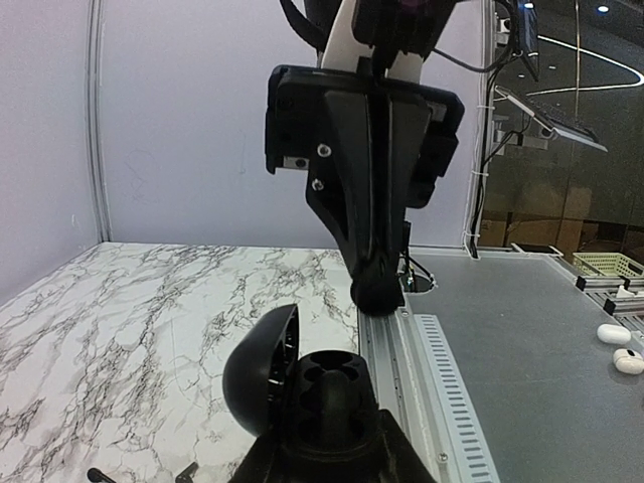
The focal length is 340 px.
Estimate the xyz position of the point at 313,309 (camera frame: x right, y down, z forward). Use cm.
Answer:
(-2.4, 9.8, 53.8)

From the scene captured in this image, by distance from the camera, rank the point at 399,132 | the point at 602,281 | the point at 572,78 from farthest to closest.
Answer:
the point at 572,78 → the point at 602,281 → the point at 399,132

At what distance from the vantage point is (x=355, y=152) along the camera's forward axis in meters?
0.130

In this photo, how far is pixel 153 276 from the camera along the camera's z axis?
2.068ft

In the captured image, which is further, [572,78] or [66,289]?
[572,78]

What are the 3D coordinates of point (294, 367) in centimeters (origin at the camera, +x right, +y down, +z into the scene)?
(-1.0, 3.4, 9.2)

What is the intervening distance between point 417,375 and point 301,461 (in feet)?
1.213

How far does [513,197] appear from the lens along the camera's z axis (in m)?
2.405

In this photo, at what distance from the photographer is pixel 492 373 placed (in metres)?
0.387

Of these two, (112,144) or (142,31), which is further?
(112,144)

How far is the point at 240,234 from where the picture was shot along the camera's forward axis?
0.849 metres

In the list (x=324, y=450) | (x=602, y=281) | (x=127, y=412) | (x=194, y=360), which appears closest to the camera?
(x=324, y=450)

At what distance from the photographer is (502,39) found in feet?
1.999

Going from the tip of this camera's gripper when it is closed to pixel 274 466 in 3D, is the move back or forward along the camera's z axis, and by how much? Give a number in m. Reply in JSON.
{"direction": "back", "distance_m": 0.027}

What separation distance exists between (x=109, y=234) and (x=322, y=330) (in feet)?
2.529

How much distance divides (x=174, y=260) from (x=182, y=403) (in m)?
0.452

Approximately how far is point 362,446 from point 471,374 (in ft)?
1.280

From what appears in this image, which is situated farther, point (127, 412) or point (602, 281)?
point (602, 281)

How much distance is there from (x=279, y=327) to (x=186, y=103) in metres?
0.835

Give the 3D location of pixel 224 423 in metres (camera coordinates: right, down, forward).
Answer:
(-0.107, 0.181, 0.310)

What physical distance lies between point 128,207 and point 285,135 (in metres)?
0.872

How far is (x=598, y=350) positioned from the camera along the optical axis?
1.321 feet

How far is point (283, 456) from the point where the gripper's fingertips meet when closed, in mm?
29

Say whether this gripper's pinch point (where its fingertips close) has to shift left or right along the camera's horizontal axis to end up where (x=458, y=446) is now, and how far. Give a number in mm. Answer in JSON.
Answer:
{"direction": "right", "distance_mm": 130}

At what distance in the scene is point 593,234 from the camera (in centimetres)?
244.8

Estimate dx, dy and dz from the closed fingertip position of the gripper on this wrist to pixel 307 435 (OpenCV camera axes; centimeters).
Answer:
(-0.6, -1.2, -2.5)

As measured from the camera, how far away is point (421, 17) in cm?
10.5
